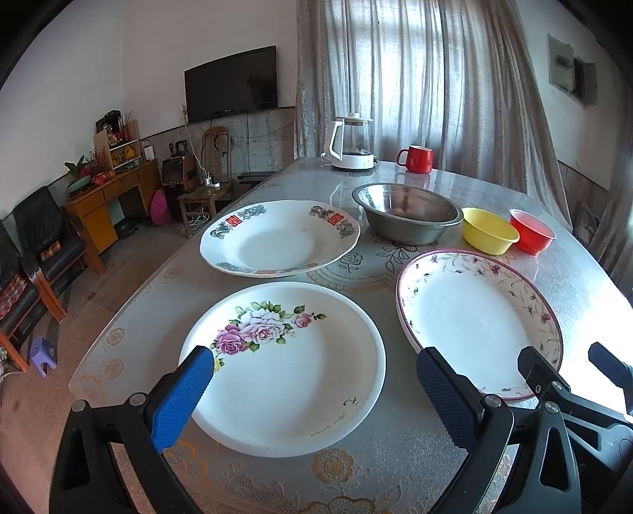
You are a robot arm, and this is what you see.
[request] Tell me the depth offset from the spot at pixel (307, 367) to the spot at pixel (505, 245).
Options: 103mm | 32mm | 57mm
[reply] 103mm
[request] What's the camera's distance to the spot at pixel (127, 219)?
Options: 2243mm | 4129mm
[reply] 2243mm
[request] How far from the camera would you say the spot at pixel (115, 302) is?
Options: 4657mm | 2472mm | 1312mm
[reply] 1312mm
[request] Please tell me the depth of the spot at pixel (129, 242) as seen from the camera.
Options: 2002mm | 1196mm
[reply] 2002mm
[request] Which is nearer to the camera, would you say: the spot at pixel (198, 460) or the spot at pixel (380, 205)?
Options: the spot at pixel (198, 460) | the spot at pixel (380, 205)
[reply] the spot at pixel (198, 460)
[request] Taking depth into account, what's the distance between the spot at pixel (129, 242) and the spot at pixel (505, 245)?
Options: 2834mm | 6332mm | 1896mm | 4236mm
[reply] 2834mm
